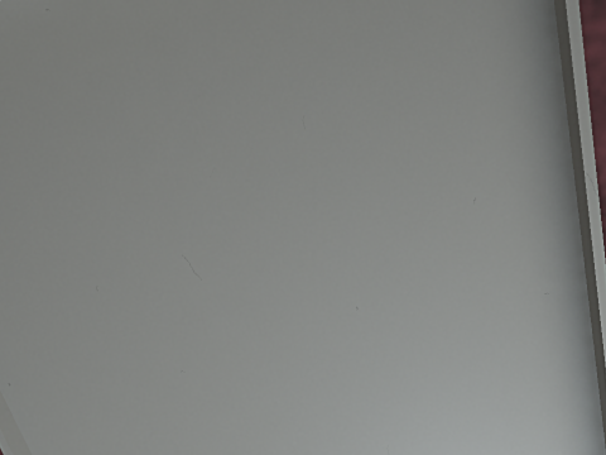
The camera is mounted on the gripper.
In the comparison between point (x=311, y=92) and point (x=70, y=448), the closer to the camera is point (x=311, y=92).
Point (x=509, y=439) sits 24.9 cm from the camera.
The camera is separated from point (x=457, y=231) by 21.9 cm.
The distance from the camera to point (x=152, y=3) is 19.2 cm.
The scene depth at the tray seen at (x=256, y=223) is 21.7 cm.
The camera is separated from point (x=11, y=286) by 22.5 cm.
